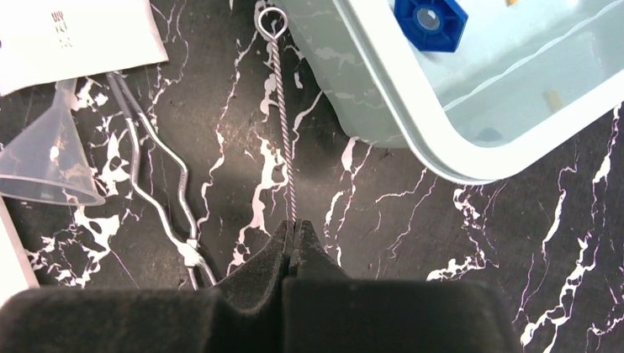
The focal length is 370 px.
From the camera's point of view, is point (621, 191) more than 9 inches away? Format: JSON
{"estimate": true}
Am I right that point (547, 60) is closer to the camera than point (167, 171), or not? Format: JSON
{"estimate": false}
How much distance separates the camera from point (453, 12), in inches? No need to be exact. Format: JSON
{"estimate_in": 9}
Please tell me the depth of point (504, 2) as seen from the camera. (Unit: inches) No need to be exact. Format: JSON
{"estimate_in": 12}
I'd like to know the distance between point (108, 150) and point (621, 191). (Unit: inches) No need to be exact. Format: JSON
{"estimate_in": 17}
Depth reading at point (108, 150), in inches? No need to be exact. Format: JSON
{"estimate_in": 9}
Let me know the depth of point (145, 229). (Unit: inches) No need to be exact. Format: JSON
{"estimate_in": 9}
